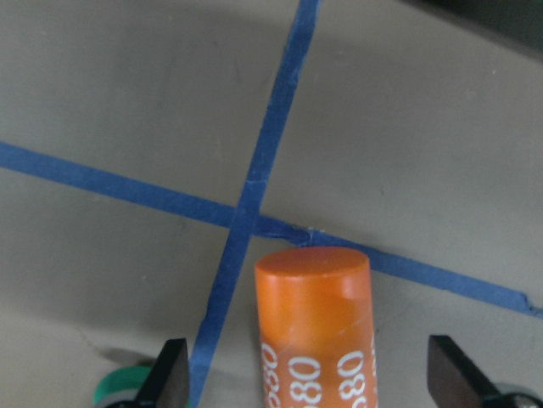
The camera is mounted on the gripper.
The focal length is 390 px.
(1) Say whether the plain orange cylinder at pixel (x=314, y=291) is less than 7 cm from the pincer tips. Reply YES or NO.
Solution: YES
